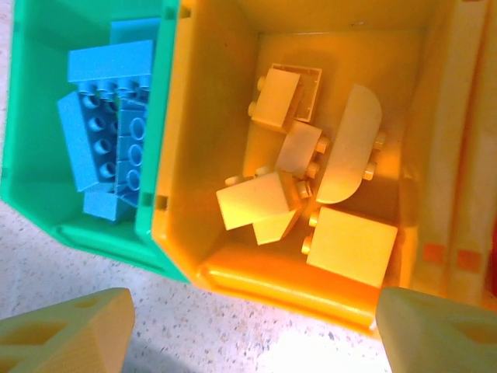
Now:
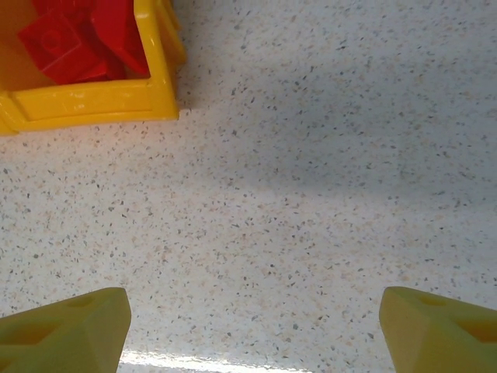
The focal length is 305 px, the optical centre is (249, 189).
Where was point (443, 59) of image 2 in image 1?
out of view
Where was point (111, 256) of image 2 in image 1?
out of view
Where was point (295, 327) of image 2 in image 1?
out of view
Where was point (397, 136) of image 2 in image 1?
out of view
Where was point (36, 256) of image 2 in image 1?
out of view
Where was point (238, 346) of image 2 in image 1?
out of view
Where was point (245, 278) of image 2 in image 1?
out of view
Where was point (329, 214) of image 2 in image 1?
out of view
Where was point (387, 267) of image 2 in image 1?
out of view
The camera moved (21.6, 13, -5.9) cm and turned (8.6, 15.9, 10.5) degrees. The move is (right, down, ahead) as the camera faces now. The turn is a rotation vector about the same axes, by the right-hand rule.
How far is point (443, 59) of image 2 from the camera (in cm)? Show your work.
Match in image 1: out of view, so can't triangulate
Estimated depth: about 21.6 cm
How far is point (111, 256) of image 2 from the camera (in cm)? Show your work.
Match in image 1: out of view, so can't triangulate
Estimated depth: about 22.8 cm
